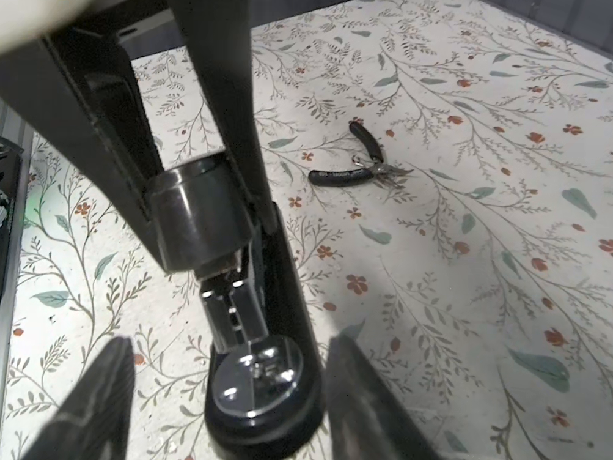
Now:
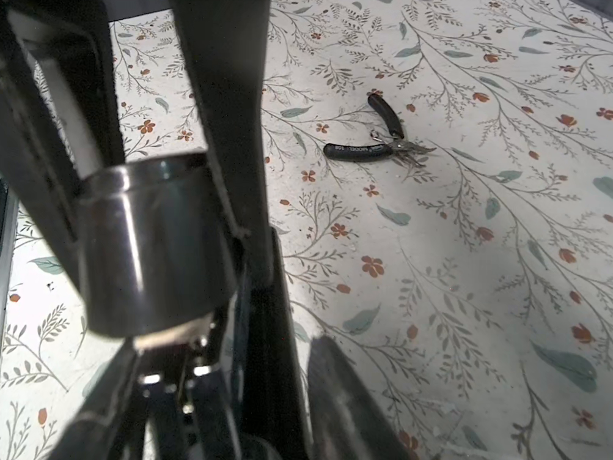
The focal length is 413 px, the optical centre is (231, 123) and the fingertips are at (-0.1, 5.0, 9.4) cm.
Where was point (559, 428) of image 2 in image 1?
[535, 428]
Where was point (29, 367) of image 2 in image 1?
[32, 398]
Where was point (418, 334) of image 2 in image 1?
[401, 346]
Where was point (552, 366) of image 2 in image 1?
[527, 369]
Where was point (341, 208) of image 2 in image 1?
[326, 230]
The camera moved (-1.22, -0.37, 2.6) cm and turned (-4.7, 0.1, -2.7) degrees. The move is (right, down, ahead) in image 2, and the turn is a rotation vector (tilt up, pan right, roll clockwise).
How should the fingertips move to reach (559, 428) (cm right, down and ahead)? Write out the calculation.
In image 1: (535, 428)
Lens distortion: small
With the camera's turn undone = (535, 428) rotated by (4.7, -0.1, 2.7) degrees = (504, 391)
Parallax in x = 504 - 559 = -55 px
Pixels from centre = 504 - 231 = 273 px
Depth = (focal length * move right - pixels from centre * move ahead) / parallax = (413 * (-1.22) - 273 * 2.6) / (-55) = (-503.86 - 709.8) / (-55) = -1213.66 / (-55) = 22.1 cm
Right of the camera ≈ 17.7 cm
Down from the camera ≈ 15.4 cm
Offset = (right, down, depth) - fingertips = (17.7, 15.4, 22.1) - (-0.1, 5.0, 9.4) = (17.8, 10.4, 12.7) cm
Is that point where the fingertips would close? no
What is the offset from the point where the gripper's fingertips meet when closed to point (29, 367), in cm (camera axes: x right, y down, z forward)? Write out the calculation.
In image 1: (32, 398)
Lens distortion: small, but non-square pixels can throw off triangulation
Estimated depth ≈ 27.7 cm
Right of the camera ≈ -13.5 cm
Down from the camera ≈ 15.4 cm
Offset = (right, down, depth) - fingertips = (-13.5, 15.4, 27.7) - (-0.1, 5.0, 9.4) = (-13.4, 10.4, 18.3) cm
Is that point where the fingertips would close? no
